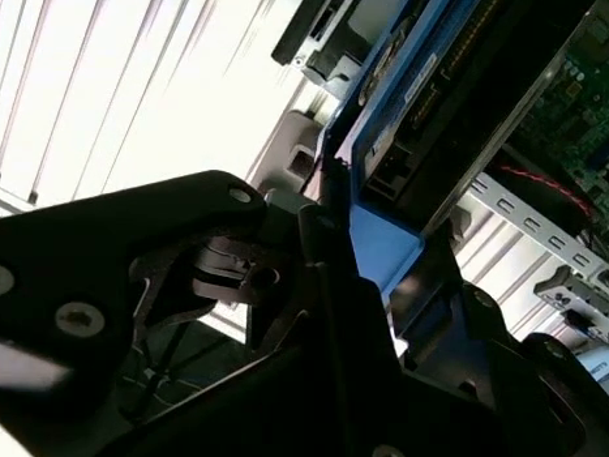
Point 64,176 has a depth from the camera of 54 cm.
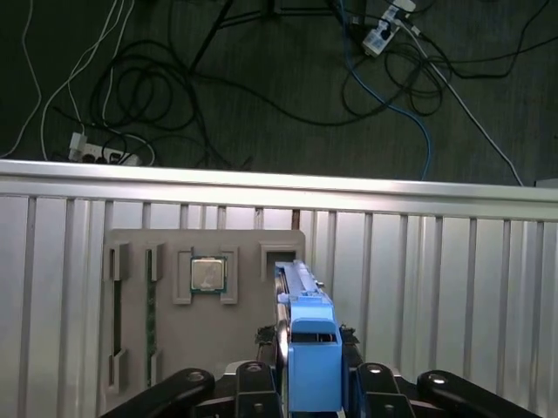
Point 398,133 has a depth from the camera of 121 cm.
